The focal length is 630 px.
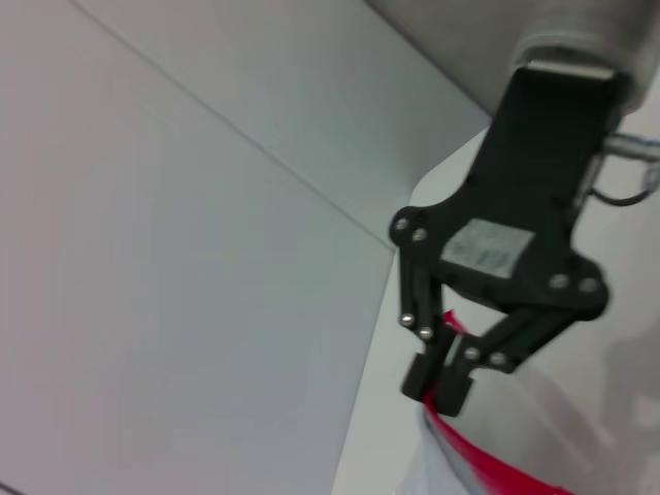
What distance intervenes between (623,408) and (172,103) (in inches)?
19.41

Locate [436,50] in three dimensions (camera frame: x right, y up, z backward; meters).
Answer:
(0.188, 0.333, -1.049)

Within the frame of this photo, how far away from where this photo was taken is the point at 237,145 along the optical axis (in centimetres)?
68.0

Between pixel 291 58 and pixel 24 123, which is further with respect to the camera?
pixel 291 58

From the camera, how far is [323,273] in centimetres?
68.1

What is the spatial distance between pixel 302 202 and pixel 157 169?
17.8 centimetres

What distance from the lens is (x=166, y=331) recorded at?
0.526m

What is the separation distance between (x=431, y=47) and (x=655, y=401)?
0.824m

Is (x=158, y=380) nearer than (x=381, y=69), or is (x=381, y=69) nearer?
(x=158, y=380)

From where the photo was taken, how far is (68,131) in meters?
0.548

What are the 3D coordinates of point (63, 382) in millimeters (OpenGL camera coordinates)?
(-186, -95, -455)

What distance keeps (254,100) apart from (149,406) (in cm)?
38.3

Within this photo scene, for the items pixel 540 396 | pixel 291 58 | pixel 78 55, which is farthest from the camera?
pixel 291 58

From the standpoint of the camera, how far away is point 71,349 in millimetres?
469

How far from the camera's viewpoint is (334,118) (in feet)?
2.693

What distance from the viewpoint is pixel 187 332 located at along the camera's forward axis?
1.765 feet

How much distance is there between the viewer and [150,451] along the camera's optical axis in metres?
0.474

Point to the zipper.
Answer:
(490,465)
